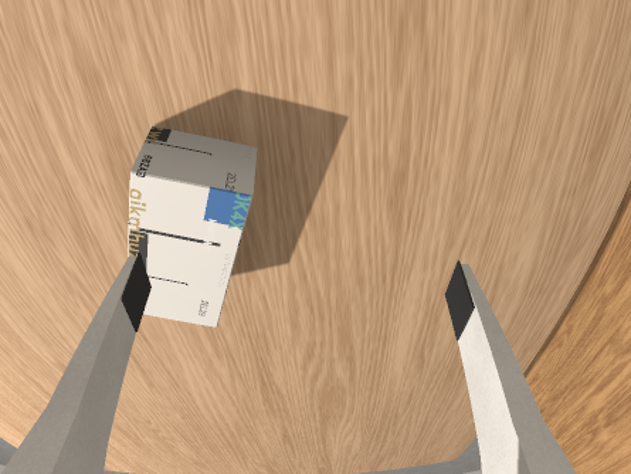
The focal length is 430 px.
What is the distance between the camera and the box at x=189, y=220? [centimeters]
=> Somewhere near 23 cm.
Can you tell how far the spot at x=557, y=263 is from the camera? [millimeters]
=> 361 mm from the camera.
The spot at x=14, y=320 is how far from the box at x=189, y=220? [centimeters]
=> My estimate is 31 cm.
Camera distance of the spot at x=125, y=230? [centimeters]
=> The spot at x=125, y=230 sits about 30 cm away.
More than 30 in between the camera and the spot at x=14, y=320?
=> nope
